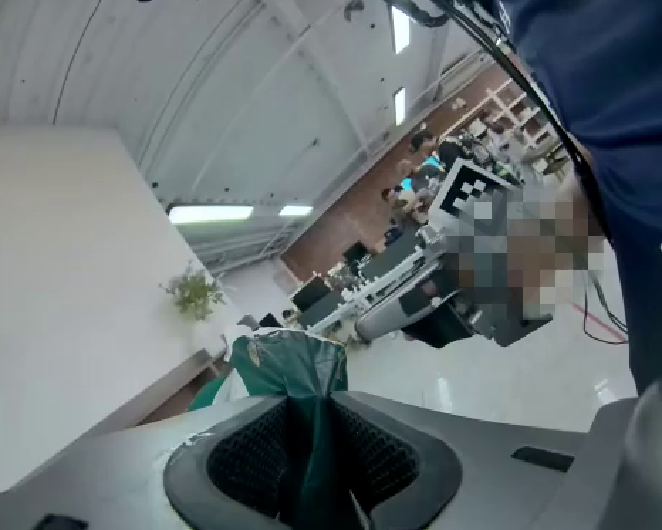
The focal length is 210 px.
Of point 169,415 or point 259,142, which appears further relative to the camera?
point 259,142

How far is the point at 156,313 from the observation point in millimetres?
575

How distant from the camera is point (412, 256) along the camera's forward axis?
2434 mm

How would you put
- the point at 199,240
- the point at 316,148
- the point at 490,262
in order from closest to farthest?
the point at 490,262
the point at 199,240
the point at 316,148

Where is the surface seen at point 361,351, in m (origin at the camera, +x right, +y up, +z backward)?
(0.478, -1.292, -3.044)

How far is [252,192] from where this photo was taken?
9.755 ft

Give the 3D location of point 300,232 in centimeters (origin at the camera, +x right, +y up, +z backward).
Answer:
(-66.2, 72.7, -464.3)

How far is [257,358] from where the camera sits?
10.2 centimetres

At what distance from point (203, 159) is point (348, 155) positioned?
3079 millimetres

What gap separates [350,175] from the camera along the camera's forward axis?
4.58 m

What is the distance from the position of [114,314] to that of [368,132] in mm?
4455

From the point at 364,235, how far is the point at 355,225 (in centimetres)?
28.5

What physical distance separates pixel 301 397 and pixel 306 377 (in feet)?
0.03

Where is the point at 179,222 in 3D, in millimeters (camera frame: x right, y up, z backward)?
(-1355, 415, -1645)

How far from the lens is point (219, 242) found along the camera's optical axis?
127.39 inches

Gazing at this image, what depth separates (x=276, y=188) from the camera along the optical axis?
3376mm

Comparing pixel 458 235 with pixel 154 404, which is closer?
pixel 458 235

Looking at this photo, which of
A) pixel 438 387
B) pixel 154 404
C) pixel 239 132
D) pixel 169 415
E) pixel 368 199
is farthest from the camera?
pixel 368 199

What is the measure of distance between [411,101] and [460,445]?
4929mm

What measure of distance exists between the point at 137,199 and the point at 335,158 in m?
3.68

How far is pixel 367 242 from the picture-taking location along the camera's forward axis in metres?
4.67

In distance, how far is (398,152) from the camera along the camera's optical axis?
14.344 ft

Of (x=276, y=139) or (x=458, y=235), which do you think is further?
(x=276, y=139)
